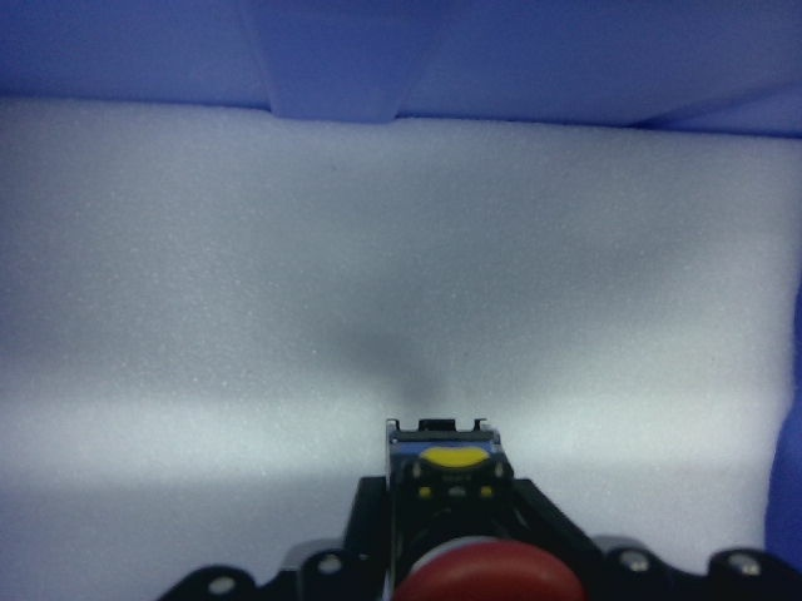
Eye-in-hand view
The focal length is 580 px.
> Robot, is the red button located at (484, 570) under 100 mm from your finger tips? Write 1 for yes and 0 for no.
1
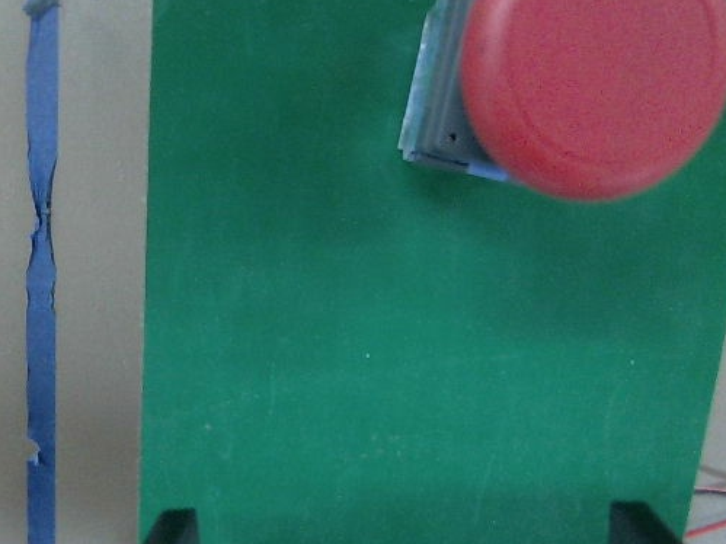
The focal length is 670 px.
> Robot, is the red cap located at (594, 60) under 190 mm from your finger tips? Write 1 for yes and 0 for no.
1
